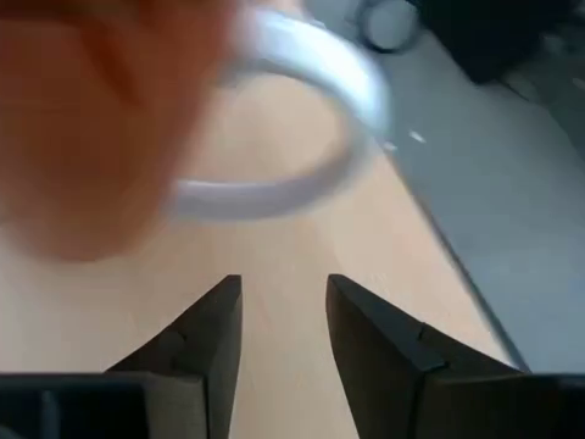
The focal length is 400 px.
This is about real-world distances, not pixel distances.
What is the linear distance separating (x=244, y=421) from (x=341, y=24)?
1.924 metres

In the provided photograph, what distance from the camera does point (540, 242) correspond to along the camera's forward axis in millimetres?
1781

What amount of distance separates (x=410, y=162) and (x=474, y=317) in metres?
1.378

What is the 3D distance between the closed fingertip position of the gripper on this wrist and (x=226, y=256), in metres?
0.221

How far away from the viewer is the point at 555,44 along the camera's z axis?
2.228m

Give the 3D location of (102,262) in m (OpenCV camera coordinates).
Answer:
(-0.142, 0.032, 0.284)

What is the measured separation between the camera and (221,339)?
69mm

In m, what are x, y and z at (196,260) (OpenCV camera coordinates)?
(-0.077, 0.033, 0.313)

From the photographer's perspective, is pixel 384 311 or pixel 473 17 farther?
pixel 473 17

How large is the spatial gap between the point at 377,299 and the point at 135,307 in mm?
237

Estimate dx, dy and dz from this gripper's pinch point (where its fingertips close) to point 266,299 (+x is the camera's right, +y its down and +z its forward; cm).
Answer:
(-2.2, 4.5, 21.1)

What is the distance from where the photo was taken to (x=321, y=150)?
1.270 ft

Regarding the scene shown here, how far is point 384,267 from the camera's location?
374 millimetres

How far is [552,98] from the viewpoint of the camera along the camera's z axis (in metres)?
2.250

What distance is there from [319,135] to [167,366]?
355 millimetres

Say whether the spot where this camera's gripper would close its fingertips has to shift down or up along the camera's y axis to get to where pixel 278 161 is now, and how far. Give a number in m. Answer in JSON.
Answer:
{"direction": "up", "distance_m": 0.073}

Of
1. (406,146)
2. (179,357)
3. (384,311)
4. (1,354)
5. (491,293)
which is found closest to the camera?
(179,357)

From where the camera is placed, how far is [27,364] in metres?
0.240

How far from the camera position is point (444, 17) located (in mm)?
1986

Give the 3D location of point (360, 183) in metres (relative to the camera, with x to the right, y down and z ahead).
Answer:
(0.067, -0.036, 0.410)

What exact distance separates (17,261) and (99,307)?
0.066 meters

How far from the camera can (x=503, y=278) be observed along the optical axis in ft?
5.318

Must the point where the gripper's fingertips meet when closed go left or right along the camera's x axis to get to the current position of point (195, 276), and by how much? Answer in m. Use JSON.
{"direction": "left", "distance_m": 0.077}

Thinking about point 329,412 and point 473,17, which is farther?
point 473,17

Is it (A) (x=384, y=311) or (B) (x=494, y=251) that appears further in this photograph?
(B) (x=494, y=251)

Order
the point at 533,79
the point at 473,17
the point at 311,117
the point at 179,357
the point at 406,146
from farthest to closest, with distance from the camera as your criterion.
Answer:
the point at 533,79, the point at 473,17, the point at 406,146, the point at 311,117, the point at 179,357

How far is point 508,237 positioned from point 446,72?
865mm
